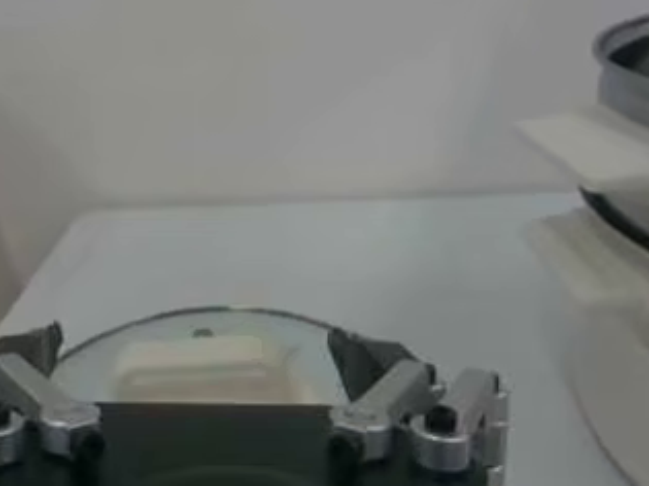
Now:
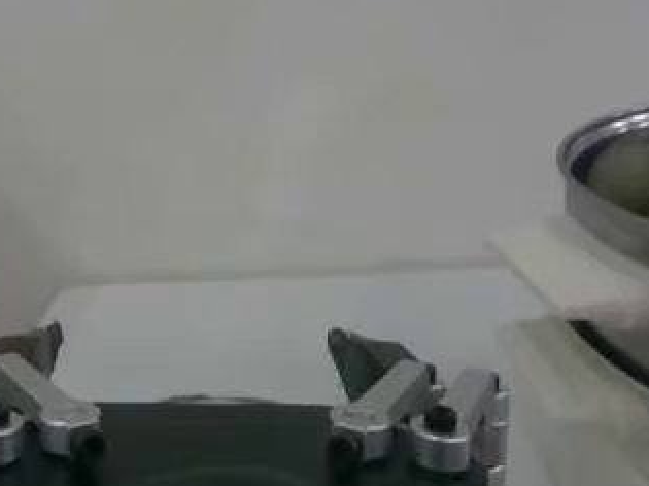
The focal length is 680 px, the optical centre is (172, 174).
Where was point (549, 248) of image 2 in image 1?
[581, 131]
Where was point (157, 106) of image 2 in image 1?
[178, 25]
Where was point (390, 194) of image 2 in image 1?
[414, 119]
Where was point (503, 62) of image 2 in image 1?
out of view
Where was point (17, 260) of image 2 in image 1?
[36, 183]
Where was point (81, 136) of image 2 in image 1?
[101, 57]
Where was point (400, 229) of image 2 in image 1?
[423, 155]
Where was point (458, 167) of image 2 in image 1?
[485, 91]
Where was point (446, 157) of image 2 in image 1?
[472, 81]
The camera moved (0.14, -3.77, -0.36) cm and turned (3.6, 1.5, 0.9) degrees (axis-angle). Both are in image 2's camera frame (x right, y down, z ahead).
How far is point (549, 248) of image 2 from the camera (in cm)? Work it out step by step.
Same point in image 1: (581, 131)
Lens distortion: small
With the camera's turn undone = (581, 131) rotated by (-3.6, -1.5, -0.9) degrees = (556, 168)
Parallax in y = 168 - 248 = -80 px
Pixels from centre = 168 - 174 = -6 px
Depth = (focal length * move down - pixels from centre * move ahead) / parallax = (680 * (-3.77) - (-6) * (-0.36)) / (-80) = (-2563.6 - 2.16) / (-80) = -2565.76 / (-80) = 32.1 cm
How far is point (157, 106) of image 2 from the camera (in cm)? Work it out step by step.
Same point in image 1: (178, 25)
Lens distortion: small
With the camera's turn undone = (178, 25) rotated by (-3.6, -1.5, -0.9) degrees = (158, 69)
Parallax in y = 69 - 106 = -37 px
Pixels from centre = 69 - 174 = -105 px
Depth = (focal length * move down - pixels from centre * move ahead) / parallax = (680 * (-3.77) - (-105) * (-0.36)) / (-37) = (-2563.6 - 37.8) / (-37) = -2601.4 / (-37) = 70.3 cm
